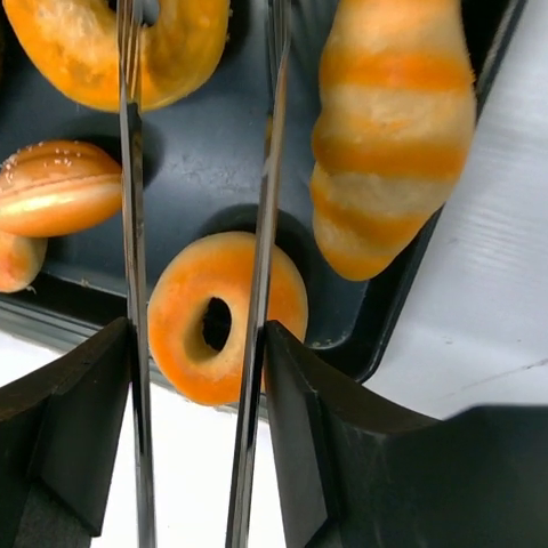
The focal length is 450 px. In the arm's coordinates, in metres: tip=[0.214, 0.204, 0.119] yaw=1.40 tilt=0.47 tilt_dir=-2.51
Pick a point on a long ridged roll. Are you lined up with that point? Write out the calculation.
Long ridged roll: pixel (393, 131)
Going straight down, the gripper lands at: (274, 207)
Gap right in the image ≈ 0.050 m
Gap up in the image ≈ 0.055 m
Image right, in the arm's axes = (cos(yaw), sin(yaw)) = (cos(1.40), sin(1.40)) = (0.170, 0.985)
Image up, in the arm's axes = (-sin(yaw), cos(yaw)) = (-0.985, 0.170)
Move = gap right × image right + gap up × image up = 0.050 × (0.170, 0.985) + 0.055 × (-0.985, 0.170) = (-0.046, 0.059) m
Target = tip + move = (0.214, 0.204) + (-0.046, 0.059) = (0.168, 0.263) m
Distance to move = √((-0.046)² + 0.059²) = 0.075 m
Lined up (within 0.02 m)? 0.075 ≥ 0.02, so no
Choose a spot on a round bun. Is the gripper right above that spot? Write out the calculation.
Round bun: pixel (212, 268)
Going straight down, the gripper lands at: (274, 207)
Gap right in the image ≈ -0.020 m
Gap up in the image ≈ -0.021 m
Image right, in the arm's axes = (cos(yaw), sin(yaw)) = (cos(1.40), sin(1.40)) = (0.170, 0.985)
Image up, in the arm's axes = (-sin(yaw), cos(yaw)) = (-0.985, 0.170)
Move = gap right × image right + gap up × image up = -0.020 × (0.170, 0.985) + (-0.021) × (-0.985, 0.170) = (0.017, -0.023) m
Target = tip + move = (0.214, 0.204) + (0.017, -0.023) = (0.231, 0.181) m
Distance to move = √(0.017² + (-0.023)²) = 0.029 m
Lined up (within 0.02 m)? 0.029 ≥ 0.02, so no
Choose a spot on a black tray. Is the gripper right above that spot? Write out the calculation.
Black tray: pixel (202, 147)
Going straight down, the gripper lands at: (274, 207)
Gap right in the image ≈ -0.038 m
Gap up in the image ≈ 0.028 m
Image right, in the arm's axes = (cos(yaw), sin(yaw)) = (cos(1.40), sin(1.40)) = (0.170, 0.985)
Image up, in the arm's axes = (-sin(yaw), cos(yaw)) = (-0.985, 0.170)
Move = gap right × image right + gap up × image up = -0.038 × (0.170, 0.985) + 0.028 × (-0.985, 0.170) = (-0.034, -0.033) m
Target = tip + move = (0.214, 0.204) + (-0.034, -0.033) = (0.180, 0.171) m
Distance to move = √((-0.034)² + (-0.033)²) = 0.047 m
Lined up (within 0.02 m)? 0.047 ≥ 0.02, so no
